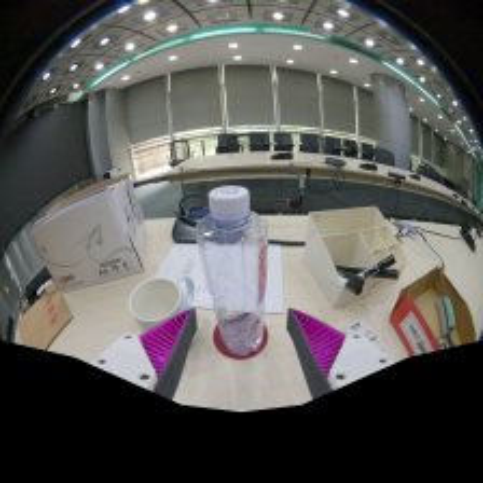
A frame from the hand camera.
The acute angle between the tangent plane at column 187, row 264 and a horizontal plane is 1 deg.
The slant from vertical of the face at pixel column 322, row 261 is 2 deg.
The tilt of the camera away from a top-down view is 57 deg.
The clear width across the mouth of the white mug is 7.8 centimetres.
